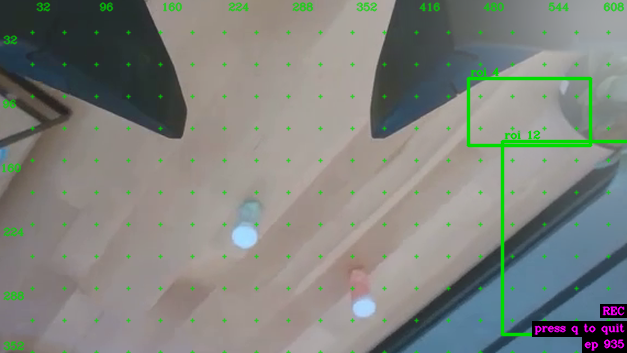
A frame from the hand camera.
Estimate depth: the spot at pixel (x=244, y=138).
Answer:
386 mm
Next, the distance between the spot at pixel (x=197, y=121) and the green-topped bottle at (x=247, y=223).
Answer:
121 mm
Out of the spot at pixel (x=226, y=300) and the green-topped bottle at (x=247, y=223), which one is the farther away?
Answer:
The spot at pixel (x=226, y=300)
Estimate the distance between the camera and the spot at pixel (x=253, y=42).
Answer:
347 mm
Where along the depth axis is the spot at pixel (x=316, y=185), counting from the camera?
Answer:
411 mm
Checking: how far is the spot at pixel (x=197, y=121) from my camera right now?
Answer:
377 mm
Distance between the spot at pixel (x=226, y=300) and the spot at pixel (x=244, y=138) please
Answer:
233 mm
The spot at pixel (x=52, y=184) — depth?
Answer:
403 mm
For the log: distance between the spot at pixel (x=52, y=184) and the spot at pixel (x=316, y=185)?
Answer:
304 mm
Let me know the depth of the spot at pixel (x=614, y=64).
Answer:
294 mm
